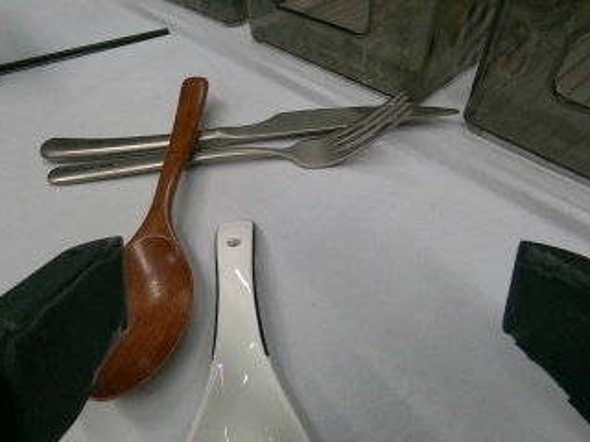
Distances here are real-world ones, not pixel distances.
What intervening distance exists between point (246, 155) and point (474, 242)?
0.376 ft

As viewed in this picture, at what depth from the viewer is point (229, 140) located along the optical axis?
21.4cm

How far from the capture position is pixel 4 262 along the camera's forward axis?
175mm

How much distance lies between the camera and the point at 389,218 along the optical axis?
0.580 feet

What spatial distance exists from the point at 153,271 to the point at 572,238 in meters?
0.165

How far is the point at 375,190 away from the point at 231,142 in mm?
81

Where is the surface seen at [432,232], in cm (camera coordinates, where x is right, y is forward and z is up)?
(5.7, 17.1, -0.5)

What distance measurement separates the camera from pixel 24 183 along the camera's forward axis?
0.211 m

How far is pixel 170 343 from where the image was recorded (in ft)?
0.439

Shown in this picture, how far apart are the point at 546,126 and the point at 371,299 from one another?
0.114 metres

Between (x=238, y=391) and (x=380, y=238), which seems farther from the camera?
(x=380, y=238)

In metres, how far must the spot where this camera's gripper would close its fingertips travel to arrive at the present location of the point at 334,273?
0.051

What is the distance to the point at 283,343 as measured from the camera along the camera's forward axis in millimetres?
142

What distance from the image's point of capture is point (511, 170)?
19.2 centimetres

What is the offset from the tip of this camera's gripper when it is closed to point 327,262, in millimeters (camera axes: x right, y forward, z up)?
(10, 51, -10)

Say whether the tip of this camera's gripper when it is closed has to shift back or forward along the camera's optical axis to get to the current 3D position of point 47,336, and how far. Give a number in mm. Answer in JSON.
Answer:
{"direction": "back", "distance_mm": 55}

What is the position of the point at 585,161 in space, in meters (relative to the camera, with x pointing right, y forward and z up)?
(0.126, 0.179, 0.026)

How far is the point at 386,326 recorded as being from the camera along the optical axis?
0.144 m

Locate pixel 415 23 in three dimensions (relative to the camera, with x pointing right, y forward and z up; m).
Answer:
(0.059, 0.200, 0.098)

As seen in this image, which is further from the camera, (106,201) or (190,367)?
(106,201)

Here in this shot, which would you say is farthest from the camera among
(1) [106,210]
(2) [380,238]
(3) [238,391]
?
(1) [106,210]

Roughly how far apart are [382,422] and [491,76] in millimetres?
158

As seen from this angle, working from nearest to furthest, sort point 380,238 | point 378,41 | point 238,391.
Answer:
1. point 238,391
2. point 380,238
3. point 378,41

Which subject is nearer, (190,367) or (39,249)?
(190,367)

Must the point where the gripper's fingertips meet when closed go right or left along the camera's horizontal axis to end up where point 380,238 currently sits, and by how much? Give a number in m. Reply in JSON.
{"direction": "right", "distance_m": 0.033}

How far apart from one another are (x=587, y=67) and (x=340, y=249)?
19.7cm

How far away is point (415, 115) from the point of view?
8.40 inches
